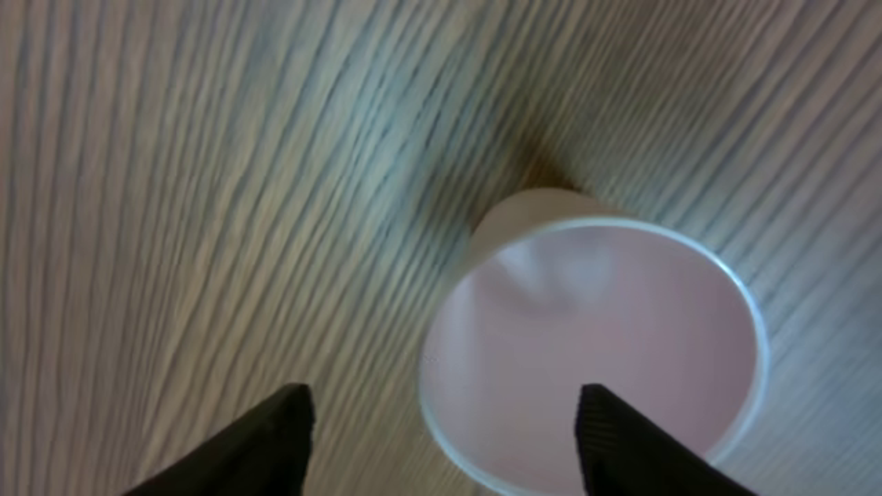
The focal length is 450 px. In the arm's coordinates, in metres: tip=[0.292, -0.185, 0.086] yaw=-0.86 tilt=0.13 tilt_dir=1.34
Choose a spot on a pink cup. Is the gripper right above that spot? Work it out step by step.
Pink cup: pixel (593, 301)
Spot straight below the gripper: (455, 260)
Gap right in the image: about 0.054 m
Gap up in the image: about -0.012 m
Image right, in the arm's axes = (cos(yaw), sin(yaw)) = (cos(-0.86), sin(-0.86)) = (0.652, -0.758)
Image up, in the arm's axes = (-sin(yaw), cos(yaw)) = (0.758, 0.652)
Move = gap right * image right + gap up * image up = 0.054 * (0.652, -0.758) + (-0.012) * (0.758, 0.652) = (0.026, -0.049) m
New position = tip + move = (0.292, -0.185) + (0.026, -0.049) = (0.318, -0.234) m
Distance to move = sqrt(0.026^2 + (-0.049)^2) = 0.055 m
Lined up (within 0.02 m)? 0.055 >= 0.02, so no
